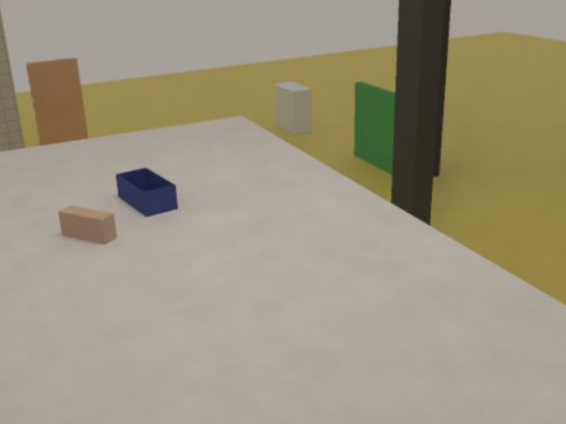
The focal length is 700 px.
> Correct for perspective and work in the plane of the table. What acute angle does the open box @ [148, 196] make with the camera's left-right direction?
about 55 degrees
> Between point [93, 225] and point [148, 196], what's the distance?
about 4 inches
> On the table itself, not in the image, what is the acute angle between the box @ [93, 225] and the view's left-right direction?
about 27 degrees
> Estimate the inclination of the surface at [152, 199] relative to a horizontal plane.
about 90 degrees
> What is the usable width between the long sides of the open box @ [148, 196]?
about 2 inches
